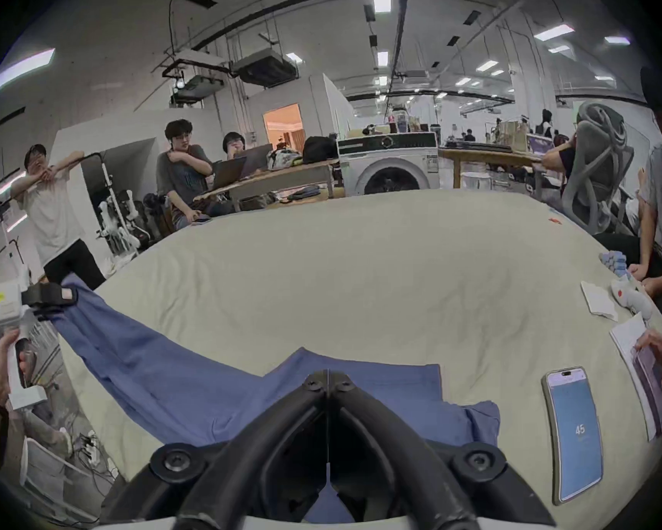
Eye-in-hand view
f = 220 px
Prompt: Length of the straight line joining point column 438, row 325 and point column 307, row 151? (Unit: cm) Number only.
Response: 129.0

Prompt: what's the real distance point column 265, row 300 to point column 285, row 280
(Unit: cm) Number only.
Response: 6.6

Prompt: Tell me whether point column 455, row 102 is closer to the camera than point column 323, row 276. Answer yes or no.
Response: No.

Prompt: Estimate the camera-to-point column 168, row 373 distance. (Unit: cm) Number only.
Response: 22.5

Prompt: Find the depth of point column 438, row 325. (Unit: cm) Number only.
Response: 25.5

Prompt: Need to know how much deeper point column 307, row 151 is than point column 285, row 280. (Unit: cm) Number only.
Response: 82.1

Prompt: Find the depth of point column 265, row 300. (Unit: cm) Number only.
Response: 36.8

